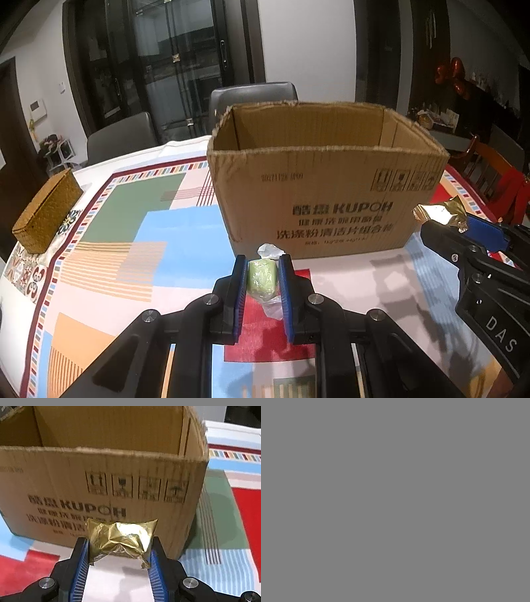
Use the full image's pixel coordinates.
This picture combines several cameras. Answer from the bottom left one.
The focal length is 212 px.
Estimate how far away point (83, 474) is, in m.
0.168
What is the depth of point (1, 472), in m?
0.189
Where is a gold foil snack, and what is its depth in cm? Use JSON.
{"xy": [119, 538], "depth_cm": 11.0}
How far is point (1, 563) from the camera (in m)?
0.240
